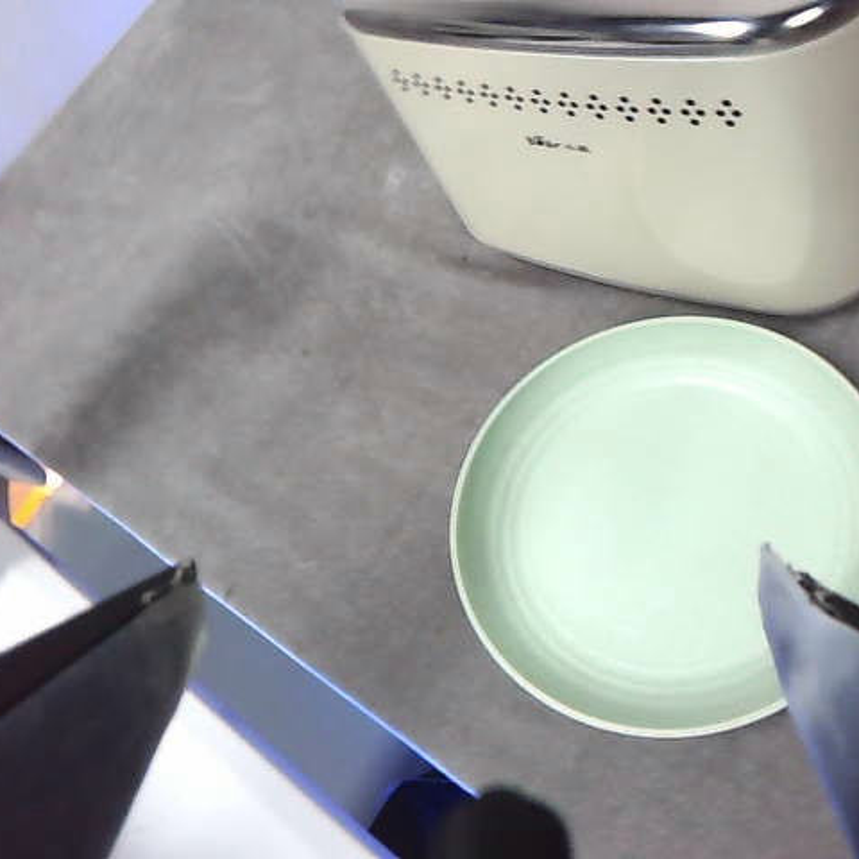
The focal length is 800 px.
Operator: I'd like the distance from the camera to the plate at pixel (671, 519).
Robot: about 38.1 cm
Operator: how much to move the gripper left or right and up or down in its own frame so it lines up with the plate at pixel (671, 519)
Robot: 8.7 cm to the right and 10.6 cm down
